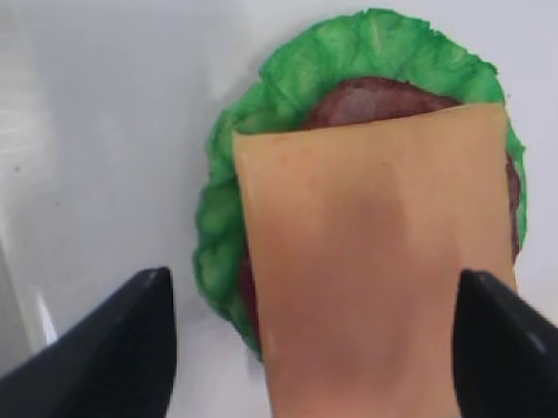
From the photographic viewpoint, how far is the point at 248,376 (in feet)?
0.695

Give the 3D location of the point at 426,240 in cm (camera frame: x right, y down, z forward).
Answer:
(4.0, 0.8, 16.6)

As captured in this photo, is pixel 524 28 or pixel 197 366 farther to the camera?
pixel 524 28

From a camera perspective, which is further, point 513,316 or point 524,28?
point 524,28

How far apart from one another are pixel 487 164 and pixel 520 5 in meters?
0.091

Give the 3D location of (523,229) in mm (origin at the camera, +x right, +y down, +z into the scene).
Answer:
(85, 7, 213)

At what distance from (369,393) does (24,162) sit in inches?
4.39

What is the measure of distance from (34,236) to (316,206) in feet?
0.267

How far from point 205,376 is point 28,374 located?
12.7cm

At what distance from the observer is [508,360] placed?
94 mm

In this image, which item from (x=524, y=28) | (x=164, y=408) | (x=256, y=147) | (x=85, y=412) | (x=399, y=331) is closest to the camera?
(x=85, y=412)

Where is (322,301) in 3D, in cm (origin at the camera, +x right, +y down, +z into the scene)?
(1.1, 2.3, 15.7)

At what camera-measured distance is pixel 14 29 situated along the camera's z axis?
0.548 ft

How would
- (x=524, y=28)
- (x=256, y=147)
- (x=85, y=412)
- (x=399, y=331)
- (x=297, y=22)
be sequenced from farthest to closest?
(x=524, y=28)
(x=297, y=22)
(x=399, y=331)
(x=256, y=147)
(x=85, y=412)

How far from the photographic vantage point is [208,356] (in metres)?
0.205

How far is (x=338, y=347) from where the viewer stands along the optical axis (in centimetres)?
16.1

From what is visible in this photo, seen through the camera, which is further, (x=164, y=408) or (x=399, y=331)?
(x=399, y=331)

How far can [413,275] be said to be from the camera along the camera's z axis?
0.544 ft

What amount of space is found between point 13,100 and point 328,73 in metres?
0.087

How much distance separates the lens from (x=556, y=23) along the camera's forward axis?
234 mm

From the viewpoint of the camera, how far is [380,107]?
0.166 metres

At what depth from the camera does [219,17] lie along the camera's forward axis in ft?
0.611

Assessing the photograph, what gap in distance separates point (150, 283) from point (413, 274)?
8.0 cm
